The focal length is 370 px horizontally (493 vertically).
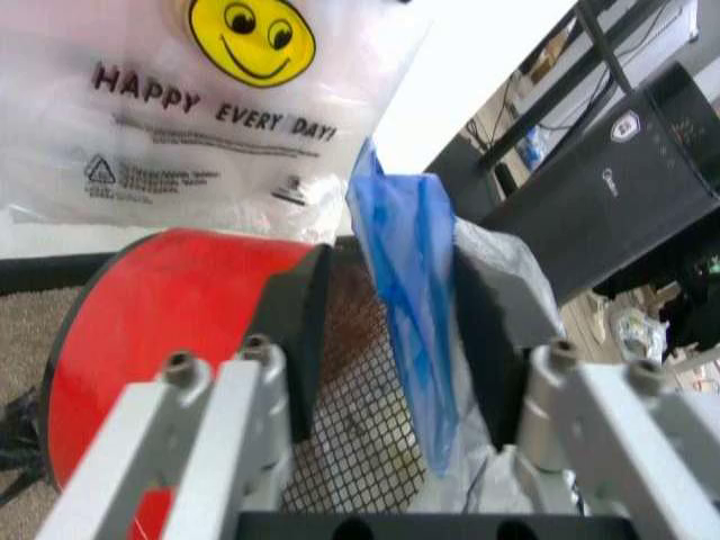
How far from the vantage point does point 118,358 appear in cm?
21.8

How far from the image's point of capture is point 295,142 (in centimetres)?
38.2

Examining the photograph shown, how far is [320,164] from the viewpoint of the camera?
0.422 m

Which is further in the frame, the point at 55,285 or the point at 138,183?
the point at 55,285

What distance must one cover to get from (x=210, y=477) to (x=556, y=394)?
0.074 m

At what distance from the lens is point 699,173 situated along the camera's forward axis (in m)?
0.599

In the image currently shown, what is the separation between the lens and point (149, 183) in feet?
1.046

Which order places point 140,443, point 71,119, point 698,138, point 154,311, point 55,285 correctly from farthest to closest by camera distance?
point 698,138, point 55,285, point 71,119, point 154,311, point 140,443

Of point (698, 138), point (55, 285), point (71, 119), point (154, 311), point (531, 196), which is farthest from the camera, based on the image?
point (531, 196)

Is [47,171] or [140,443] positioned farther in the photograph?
[47,171]

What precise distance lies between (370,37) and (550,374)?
1.020 feet

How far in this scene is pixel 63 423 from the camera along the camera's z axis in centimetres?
22.1

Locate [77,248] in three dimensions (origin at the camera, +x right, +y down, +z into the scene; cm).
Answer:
(-32.7, -2.0, 41.9)

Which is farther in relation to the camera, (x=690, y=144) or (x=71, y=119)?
(x=690, y=144)

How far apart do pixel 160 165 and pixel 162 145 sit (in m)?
0.016

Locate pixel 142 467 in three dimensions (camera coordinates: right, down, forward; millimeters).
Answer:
(-42, 29, 71)

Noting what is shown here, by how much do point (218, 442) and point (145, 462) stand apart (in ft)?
0.056

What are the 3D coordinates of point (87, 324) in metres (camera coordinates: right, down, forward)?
(-0.171, 0.025, 0.227)

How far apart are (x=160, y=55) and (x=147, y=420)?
0.260 m

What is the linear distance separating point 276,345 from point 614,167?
0.767 m

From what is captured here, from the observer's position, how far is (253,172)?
38.1 cm

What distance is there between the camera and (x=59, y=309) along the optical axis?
44.5 cm

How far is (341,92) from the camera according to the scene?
1.202 feet
